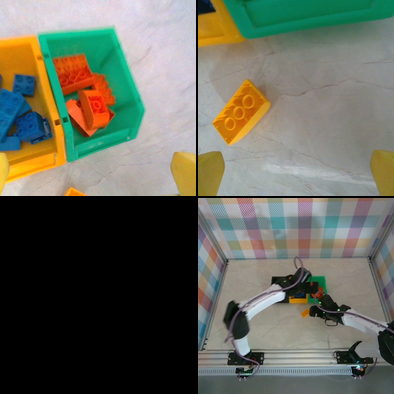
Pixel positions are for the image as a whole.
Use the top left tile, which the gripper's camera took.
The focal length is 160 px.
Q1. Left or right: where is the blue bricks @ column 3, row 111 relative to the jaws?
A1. In this image, the blue bricks @ column 3, row 111 sits on the gripper's left.

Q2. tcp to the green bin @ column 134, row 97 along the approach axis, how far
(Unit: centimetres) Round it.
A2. To be level with the green bin @ column 134, row 97, the gripper must still advance 15 cm.

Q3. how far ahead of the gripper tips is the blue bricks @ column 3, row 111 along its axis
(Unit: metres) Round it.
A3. The remaining forward travel before the fingers are even with the blue bricks @ column 3, row 111 is 0.11 m.

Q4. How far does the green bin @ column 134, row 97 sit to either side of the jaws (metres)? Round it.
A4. The lateral offset of the green bin @ column 134, row 97 from the gripper fingertips is 0.07 m to the right.

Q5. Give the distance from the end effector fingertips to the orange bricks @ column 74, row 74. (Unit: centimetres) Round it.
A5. From the fingertips, the distance to the orange bricks @ column 74, row 74 comes to 20 cm.

